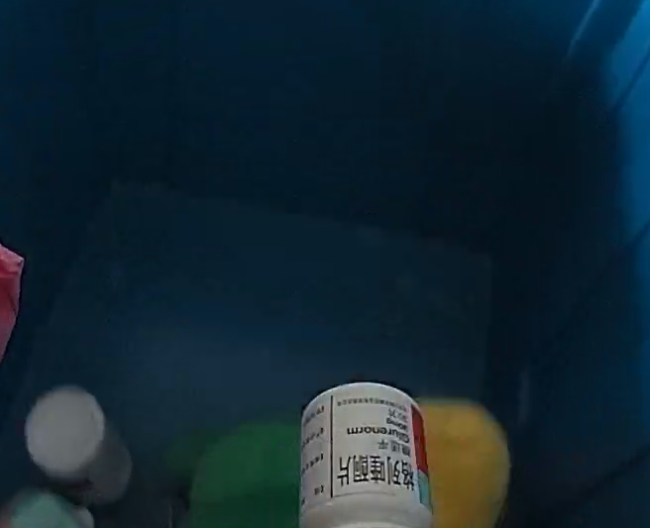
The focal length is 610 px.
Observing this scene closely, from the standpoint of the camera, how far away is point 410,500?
0.113 meters

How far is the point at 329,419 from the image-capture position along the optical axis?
0.130 m

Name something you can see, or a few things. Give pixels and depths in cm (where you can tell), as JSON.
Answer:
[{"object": "white-capped bottle", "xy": [74, 437]}, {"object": "white pill bottle", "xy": [367, 472], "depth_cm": 11.8}, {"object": "bin", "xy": [282, 51]}]

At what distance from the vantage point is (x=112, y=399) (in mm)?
338

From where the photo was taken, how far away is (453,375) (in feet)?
1.121

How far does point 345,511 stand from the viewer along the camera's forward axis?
11.0cm
